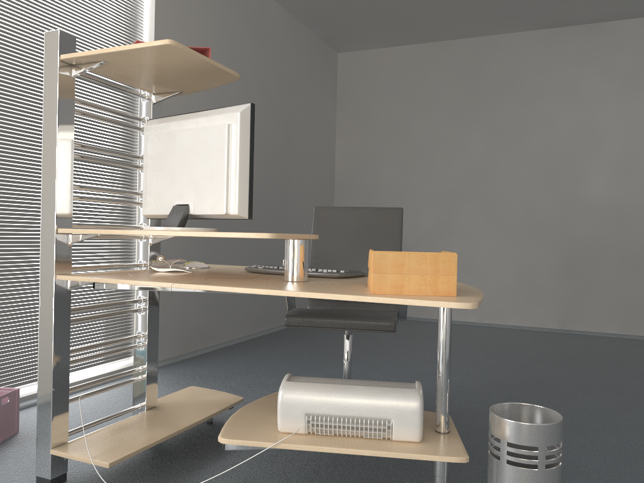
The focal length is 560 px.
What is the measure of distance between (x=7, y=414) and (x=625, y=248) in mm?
5130

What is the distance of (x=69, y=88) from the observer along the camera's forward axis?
6.34 feet

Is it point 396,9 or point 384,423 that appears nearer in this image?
point 384,423

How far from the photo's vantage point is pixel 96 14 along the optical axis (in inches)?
127

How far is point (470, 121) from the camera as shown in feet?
19.1

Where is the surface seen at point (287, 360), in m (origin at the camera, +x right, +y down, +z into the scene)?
(-0.24, 0.84, 3.94)

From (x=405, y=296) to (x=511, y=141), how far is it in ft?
15.3

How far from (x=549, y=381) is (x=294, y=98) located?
3.42m

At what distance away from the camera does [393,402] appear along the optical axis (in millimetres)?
1630

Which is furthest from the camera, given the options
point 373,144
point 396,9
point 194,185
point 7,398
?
point 373,144

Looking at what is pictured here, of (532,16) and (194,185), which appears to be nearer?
(194,185)

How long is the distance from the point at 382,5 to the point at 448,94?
129 cm

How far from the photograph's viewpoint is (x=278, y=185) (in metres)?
5.17

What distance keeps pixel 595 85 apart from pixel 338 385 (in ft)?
16.0

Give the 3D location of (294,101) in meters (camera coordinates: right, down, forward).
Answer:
(-0.27, -1.36, 5.42)

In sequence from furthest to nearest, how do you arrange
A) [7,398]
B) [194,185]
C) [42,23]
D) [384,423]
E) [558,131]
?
[558,131]
[42,23]
[7,398]
[194,185]
[384,423]

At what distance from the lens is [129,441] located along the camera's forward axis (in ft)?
6.52

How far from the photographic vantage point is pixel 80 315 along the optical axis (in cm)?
318

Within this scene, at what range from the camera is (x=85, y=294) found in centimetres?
320

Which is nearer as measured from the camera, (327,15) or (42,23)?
(42,23)

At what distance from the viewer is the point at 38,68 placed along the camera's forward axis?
2.88 m

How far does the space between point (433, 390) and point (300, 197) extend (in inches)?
111

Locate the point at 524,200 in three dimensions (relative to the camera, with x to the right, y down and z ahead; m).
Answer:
(2.04, -0.41, 5.60)
